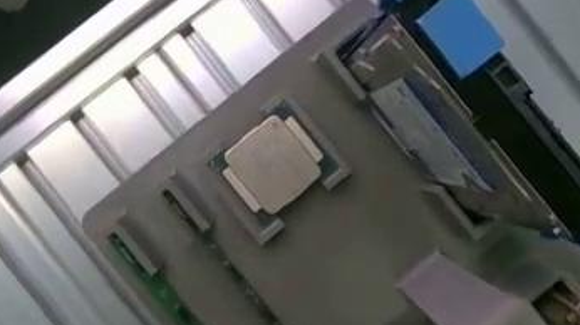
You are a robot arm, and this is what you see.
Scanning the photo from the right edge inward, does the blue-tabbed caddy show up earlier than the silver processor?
yes
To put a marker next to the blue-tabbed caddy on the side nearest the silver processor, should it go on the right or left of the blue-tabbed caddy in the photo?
left
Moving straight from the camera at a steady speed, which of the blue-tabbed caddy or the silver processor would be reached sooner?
the blue-tabbed caddy
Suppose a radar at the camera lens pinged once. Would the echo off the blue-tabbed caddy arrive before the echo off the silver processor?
yes
